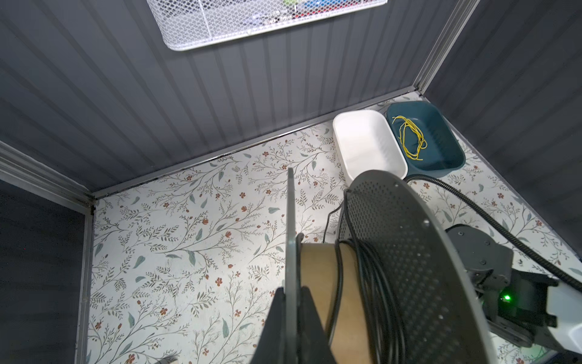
real distance the spot at <222, 325> to the spot at <446, 101>:
948 millimeters
the spot at <417, 36> distance from the spot at <180, 59>:
675 millimeters
the spot at <287, 30> range from camera:
470 millimeters
the spot at <362, 164> camera range:
620 millimeters
the spot at <180, 59> depth:
432 millimeters
farther from camera (the spot at <417, 36> vs the spot at <296, 57>):
the spot at <417, 36>
the spot at <446, 101> distance from viewpoint:
734 millimeters
the spot at <222, 325> depth value:
442 millimeters
